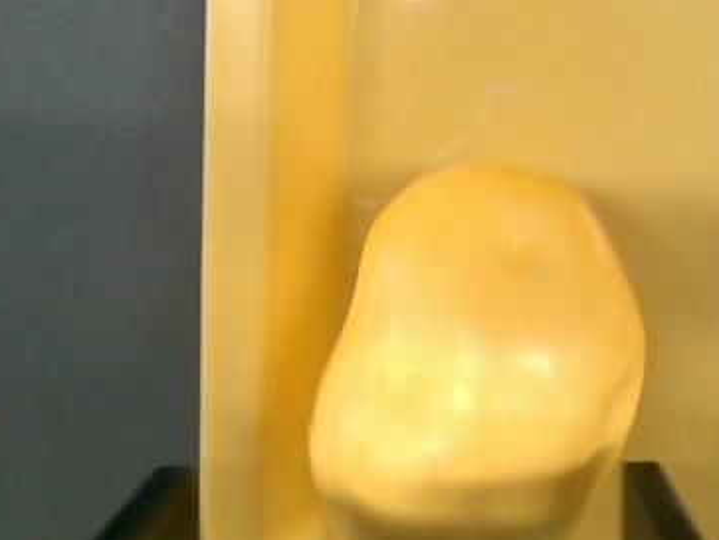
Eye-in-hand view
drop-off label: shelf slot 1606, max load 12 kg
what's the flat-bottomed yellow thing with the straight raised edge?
it looks like a yellow plastic tray or bin.
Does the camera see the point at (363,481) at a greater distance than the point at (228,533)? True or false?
False
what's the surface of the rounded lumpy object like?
it's smooth and shiny, with a few bright highlights.
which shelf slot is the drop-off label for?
it's for shelf slot 1606.
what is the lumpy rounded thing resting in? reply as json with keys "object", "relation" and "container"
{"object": "lumpy rounded thing", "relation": "in", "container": "yellow tray"}
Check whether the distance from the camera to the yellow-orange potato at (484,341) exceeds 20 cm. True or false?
False
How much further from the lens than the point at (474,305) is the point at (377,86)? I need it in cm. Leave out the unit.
3.5
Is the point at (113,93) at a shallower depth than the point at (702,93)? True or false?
False
